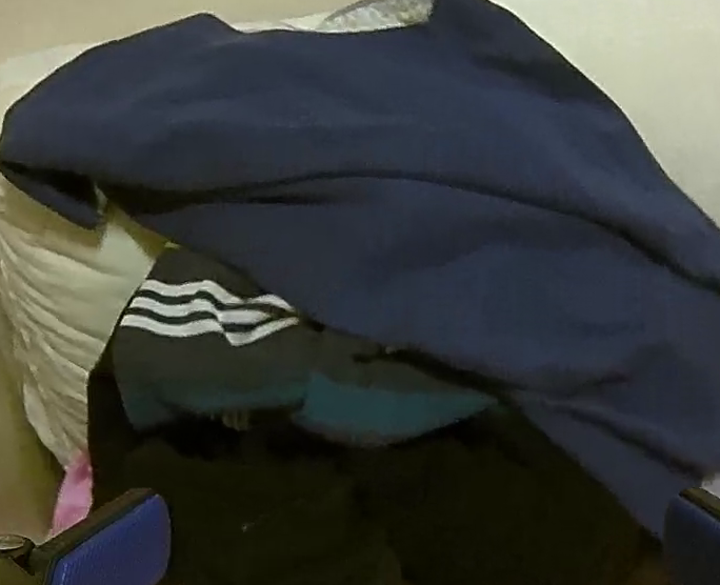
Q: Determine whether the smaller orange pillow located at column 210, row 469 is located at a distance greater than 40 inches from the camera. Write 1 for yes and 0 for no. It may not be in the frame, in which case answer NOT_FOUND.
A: NOT_FOUND
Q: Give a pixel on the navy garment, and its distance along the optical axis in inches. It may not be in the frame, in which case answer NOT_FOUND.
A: column 413, row 200, 24 inches
